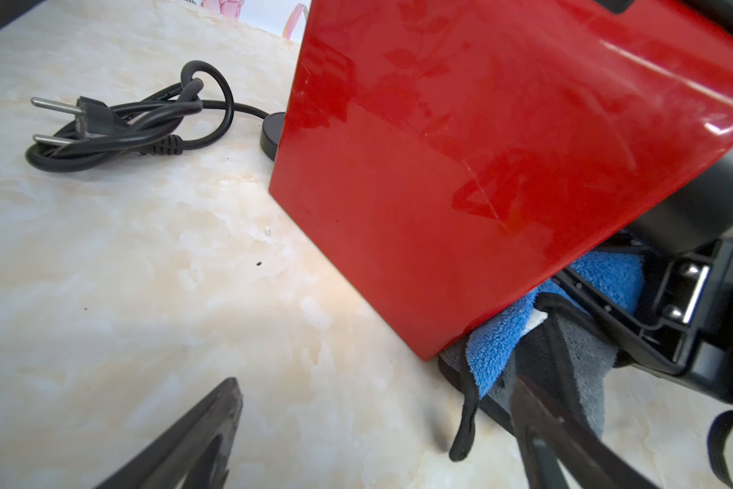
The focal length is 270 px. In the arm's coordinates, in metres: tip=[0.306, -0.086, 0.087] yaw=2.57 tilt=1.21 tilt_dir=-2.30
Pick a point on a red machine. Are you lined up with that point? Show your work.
Red machine: at (488, 129)
Going straight down, the gripper lands at: (322, 428)
Gap right in the image ≈ 0.025 m
Gap up in the image ≈ 0.083 m
Image right, in the arm's axes = (cos(yaw), sin(yaw)) = (cos(2.57), sin(2.57)) = (-0.841, 0.541)
Image up, in the arm's axes = (-sin(yaw), cos(yaw)) = (-0.541, -0.841)
Move = gap right × image right + gap up × image up = 0.025 × (-0.841, 0.541) + 0.083 × (-0.541, -0.841) = (-0.066, -0.056) m
Goal = tip + move = (0.306, -0.086) + (-0.066, -0.056) = (0.240, -0.142) m
Length of the move = √((-0.066)² + (-0.056)²) = 0.087 m
Lined up (within 0.02 m)? 0.087 ≥ 0.02, so no
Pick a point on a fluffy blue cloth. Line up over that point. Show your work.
Fluffy blue cloth: at (610, 270)
Going straight down, the gripper lands at: (322, 428)
Gap right in the image ≈ 0.117 m
Gap up in the image ≈ 0.057 m
Image right, in the arm's axes = (cos(yaw), sin(yaw)) = (cos(2.57), sin(2.57)) = (-0.841, 0.541)
Image up, in the arm's axes = (-sin(yaw), cos(yaw)) = (-0.541, -0.841)
Move = gap right × image right + gap up × image up = 0.117 × (-0.841, 0.541) + 0.057 × (-0.541, -0.841) = (-0.129, 0.015) m
Goal = tip + move = (0.306, -0.086) + (-0.129, 0.015) = (0.177, -0.071) m
Length of the move = √((-0.129)² + 0.015²) = 0.130 m
Already lined up (within 0.02 m)? 0.130 ≥ 0.02, so no
